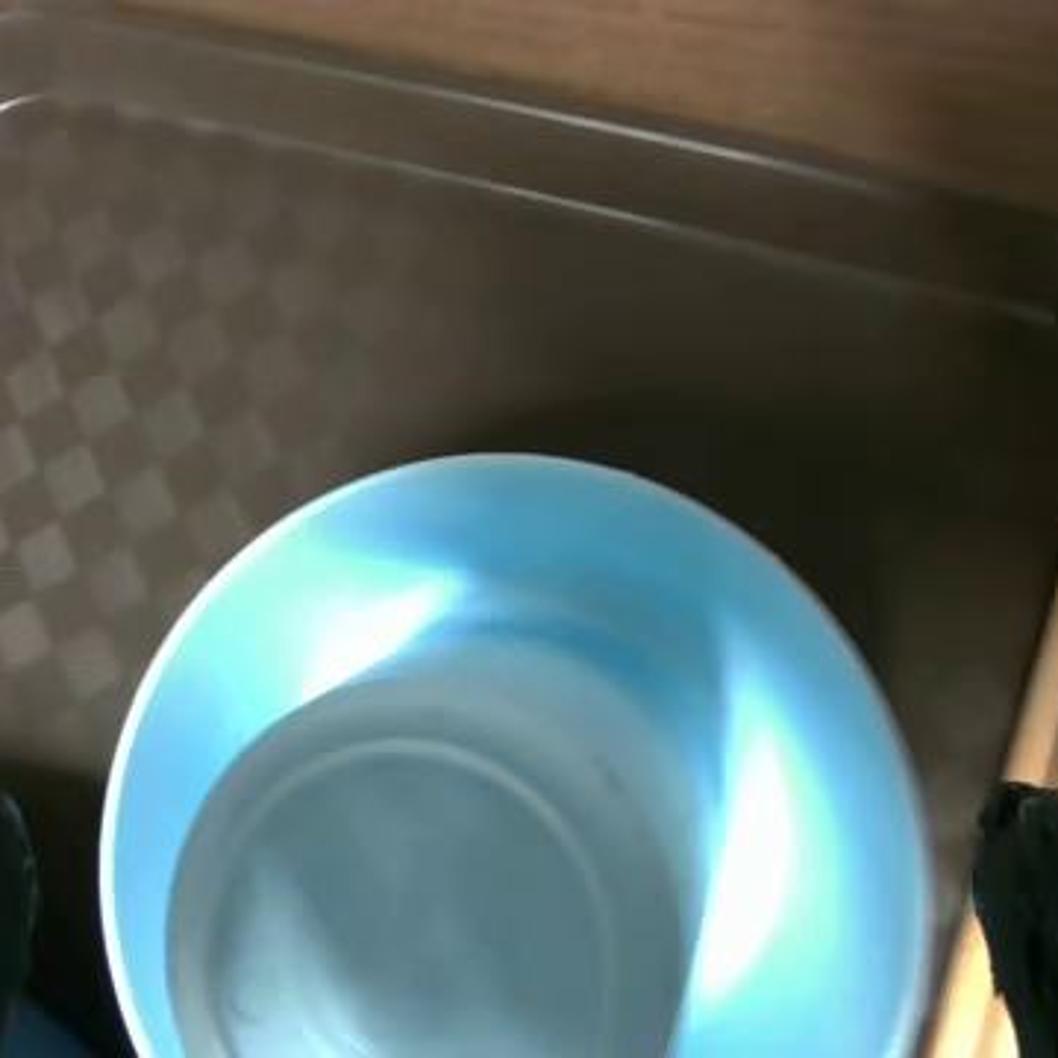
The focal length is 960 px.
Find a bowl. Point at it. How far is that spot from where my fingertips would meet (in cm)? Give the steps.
Where the fingertips would meet: at (480, 875), depth ≈ 9.5 cm
Bowl: at (512, 818), depth ≈ 10.0 cm
Forward = object depth - fingertip depth = 10.0 - 9.5 = 0.5 cm
Right of the fingertips ≈ 0.3 cm
Down from the fingertips ≈ -0.4 cm
Distance = √(forward² + right² + down²) = √(0.5² + 0.3² + (-0.4)²) = 0.7 cm
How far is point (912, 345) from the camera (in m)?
0.184
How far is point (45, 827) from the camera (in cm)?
19.9
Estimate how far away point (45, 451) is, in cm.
21.1
